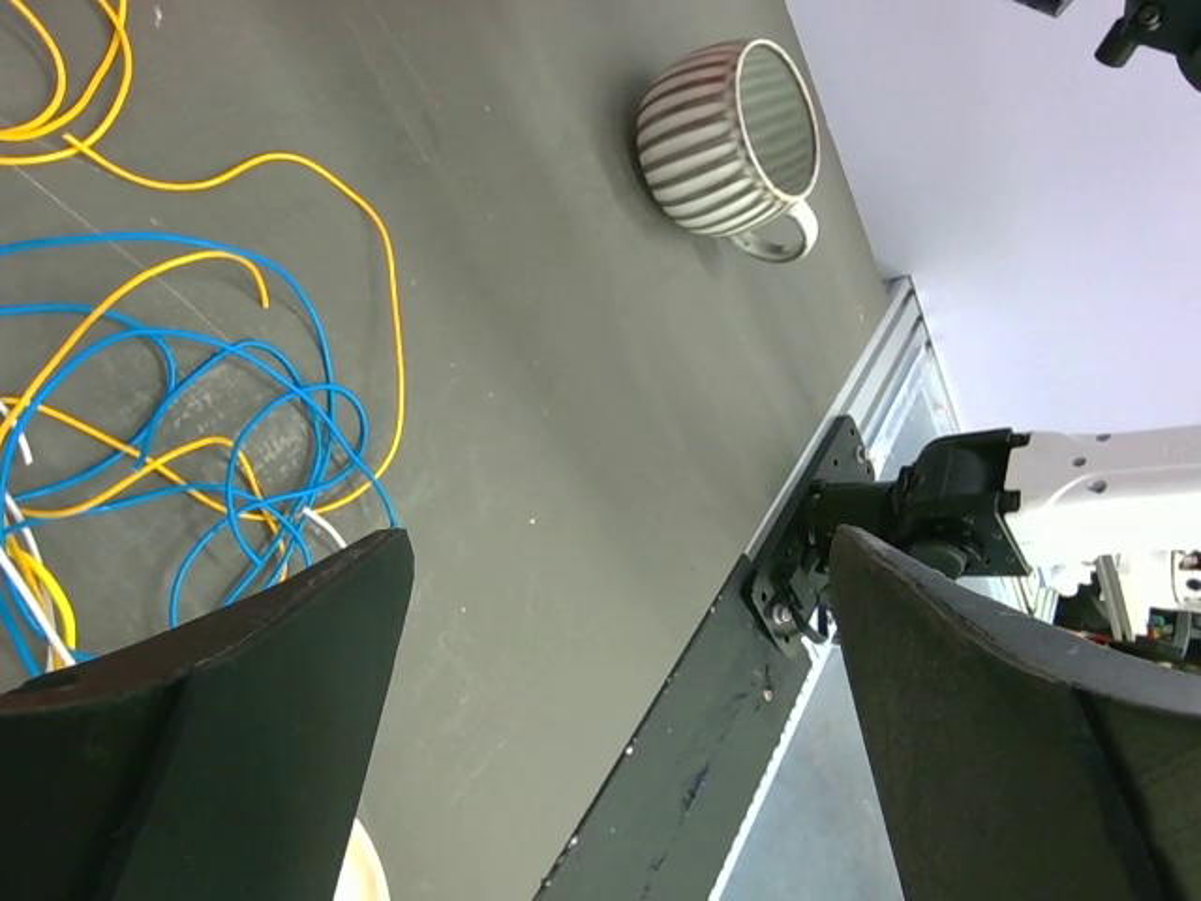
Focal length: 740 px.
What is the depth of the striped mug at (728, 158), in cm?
37.9
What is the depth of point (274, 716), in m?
0.09
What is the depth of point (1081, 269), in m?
0.64
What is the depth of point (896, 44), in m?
0.58
